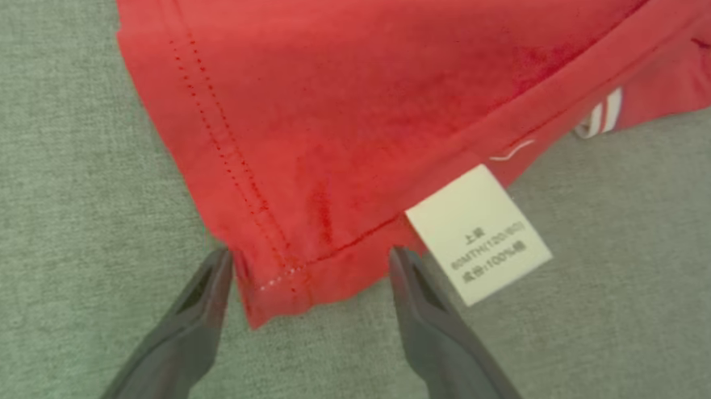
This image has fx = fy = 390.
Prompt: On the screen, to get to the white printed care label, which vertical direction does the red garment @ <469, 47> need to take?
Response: down

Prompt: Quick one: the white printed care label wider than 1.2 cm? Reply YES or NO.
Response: YES

